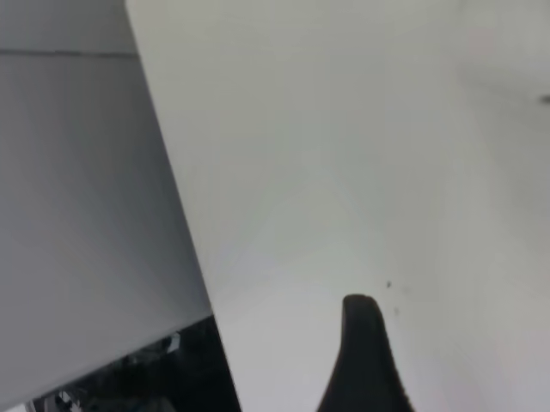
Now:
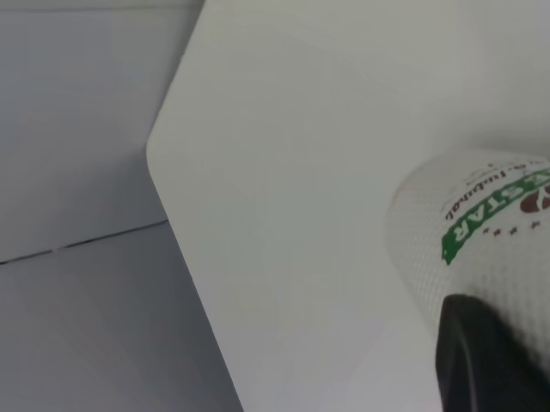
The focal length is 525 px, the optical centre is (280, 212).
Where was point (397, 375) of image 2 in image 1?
[364, 168]
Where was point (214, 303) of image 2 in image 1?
[172, 124]
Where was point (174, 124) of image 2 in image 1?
out of view
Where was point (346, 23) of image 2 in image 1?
out of view
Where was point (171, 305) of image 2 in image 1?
[101, 135]
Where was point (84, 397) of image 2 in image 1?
[14, 201]
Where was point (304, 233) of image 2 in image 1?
[302, 51]
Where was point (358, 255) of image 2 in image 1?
[354, 69]
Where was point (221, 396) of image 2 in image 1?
[144, 223]
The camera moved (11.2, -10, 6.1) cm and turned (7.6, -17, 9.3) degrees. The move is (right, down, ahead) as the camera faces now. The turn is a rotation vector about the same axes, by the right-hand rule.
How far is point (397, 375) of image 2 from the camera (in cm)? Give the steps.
In image 1: (364, 168)
Lens distortion: small
With the camera's turn undone = (364, 168) rotated by (-7.6, 17, -9.3) degrees = (532, 209)
Shift in y = 209 - 375 = -166 px
Pixels from centre = 209 - 212 = -3 px
Depth = (focal length × move down - pixels from centre × move ahead) / shift = (525 × (-10) - (-3) × 6.1) / (-166) = (-5250 - (-18.3)) / (-166) = -5231.7 / (-166) = 31.5 cm
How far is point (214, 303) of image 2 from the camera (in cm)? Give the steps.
In image 1: (172, 124)
Lens distortion: small
With the camera's turn undone = (172, 124) rotated by (-7.6, 17, -9.3) degrees = (322, 201)
Shift in x = 322 - 214 = 108 px
Pixels from centre = 322 - 280 = 42 px
Depth = (focal length × move right - pixels from centre × move ahead) / shift = (525 × 11.2 - 42 × 6.1) / 108 = (5880 - 256.2) / 108 = 5623.8 / 108 = 52.1 cm
